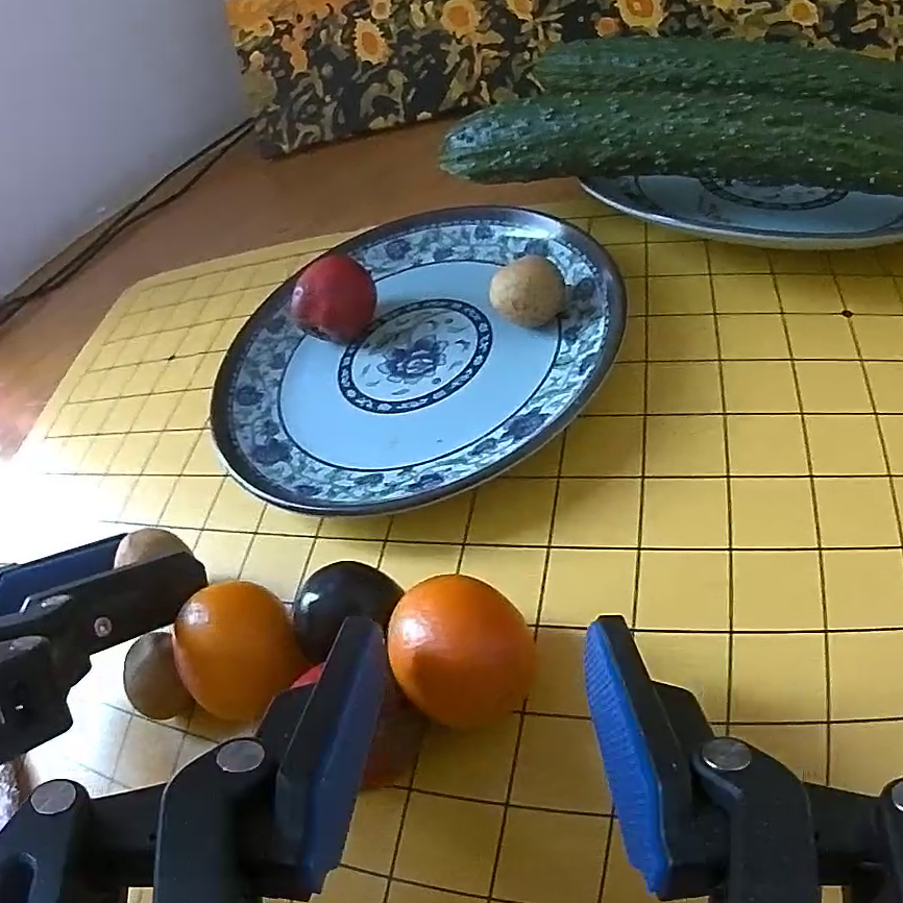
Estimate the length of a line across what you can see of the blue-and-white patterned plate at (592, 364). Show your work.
Physical size ≈ 14.5 cm
Edges: (222, 459), (612, 264)
Apparent size = √((612 − 222)² + (459 − 264)²) = 436 px
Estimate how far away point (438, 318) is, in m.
0.229
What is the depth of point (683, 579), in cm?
15.2
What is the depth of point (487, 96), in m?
0.356
